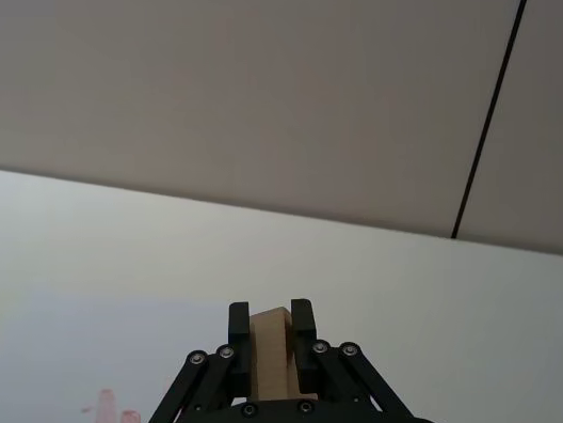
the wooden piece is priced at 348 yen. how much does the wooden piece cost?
it costs 348 yen.
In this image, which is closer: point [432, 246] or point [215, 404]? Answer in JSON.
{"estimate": "point [215, 404]"}
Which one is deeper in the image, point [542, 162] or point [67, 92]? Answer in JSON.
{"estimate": "point [67, 92]"}
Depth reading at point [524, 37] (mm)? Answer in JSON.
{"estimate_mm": 352}
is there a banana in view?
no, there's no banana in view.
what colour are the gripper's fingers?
black
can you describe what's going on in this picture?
a black gripper is holding a light wooden piece above a pale, whitish surface. behind it is a plain greyish-beige panel with a thin dark line running down on the right, and there are some faint pinkish-red marks at the lower left.
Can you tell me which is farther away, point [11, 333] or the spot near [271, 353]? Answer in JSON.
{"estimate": "point [11, 333]"}
